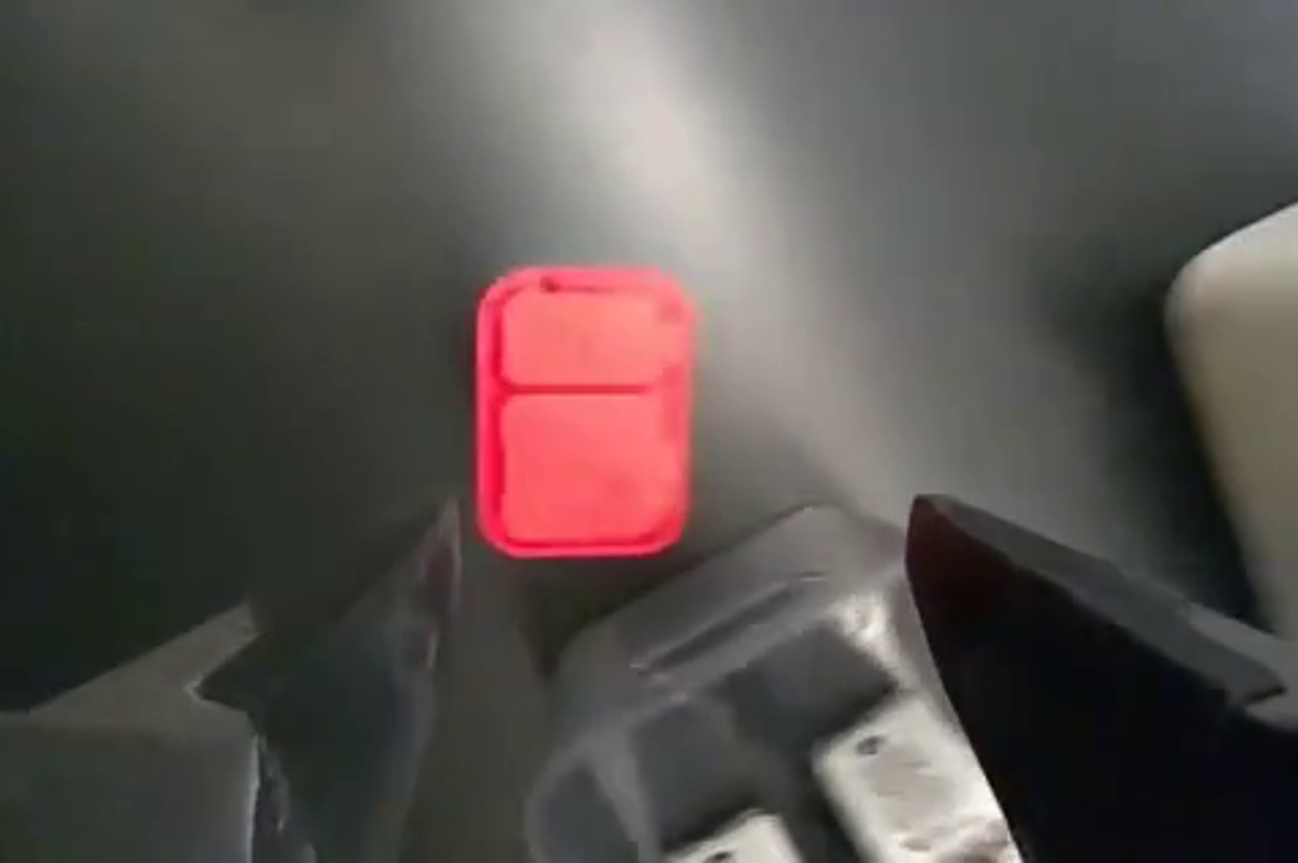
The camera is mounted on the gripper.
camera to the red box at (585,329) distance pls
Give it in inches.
7
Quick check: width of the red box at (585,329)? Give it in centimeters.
5
